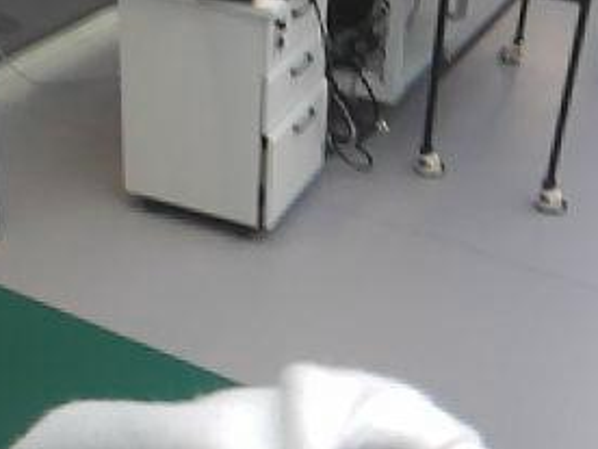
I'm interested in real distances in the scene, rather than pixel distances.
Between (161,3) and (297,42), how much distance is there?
338 mm

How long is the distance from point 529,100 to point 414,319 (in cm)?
128.3

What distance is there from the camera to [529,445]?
2.076 m

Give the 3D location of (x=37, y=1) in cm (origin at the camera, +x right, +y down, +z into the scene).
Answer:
(-85.6, -73.2, 350.5)

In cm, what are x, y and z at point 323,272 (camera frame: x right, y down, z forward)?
(5.9, 11.4, 255.2)

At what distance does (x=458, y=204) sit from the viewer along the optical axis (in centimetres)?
286.5

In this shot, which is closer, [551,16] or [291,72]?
[291,72]

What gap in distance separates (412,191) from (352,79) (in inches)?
18.63

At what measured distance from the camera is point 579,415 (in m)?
2.160

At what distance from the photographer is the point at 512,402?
218.0 cm

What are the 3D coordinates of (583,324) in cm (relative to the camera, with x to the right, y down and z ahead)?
(64.2, 22.5, 242.7)

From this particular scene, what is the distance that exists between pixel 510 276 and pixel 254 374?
0.730 metres

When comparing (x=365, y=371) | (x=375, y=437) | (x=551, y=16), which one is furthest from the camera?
(x=551, y=16)

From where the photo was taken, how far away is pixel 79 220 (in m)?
2.688

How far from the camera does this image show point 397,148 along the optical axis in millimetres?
3124

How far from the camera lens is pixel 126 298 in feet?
7.931

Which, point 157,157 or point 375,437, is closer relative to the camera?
point 375,437

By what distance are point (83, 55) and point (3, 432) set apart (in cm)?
277.9

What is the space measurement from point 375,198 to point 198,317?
71.1 centimetres

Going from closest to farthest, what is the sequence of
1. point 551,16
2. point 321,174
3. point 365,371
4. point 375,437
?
point 375,437 → point 365,371 → point 321,174 → point 551,16

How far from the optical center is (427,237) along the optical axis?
8.890 feet

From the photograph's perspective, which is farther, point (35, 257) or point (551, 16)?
point (551, 16)

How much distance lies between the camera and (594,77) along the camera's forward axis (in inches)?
142.11
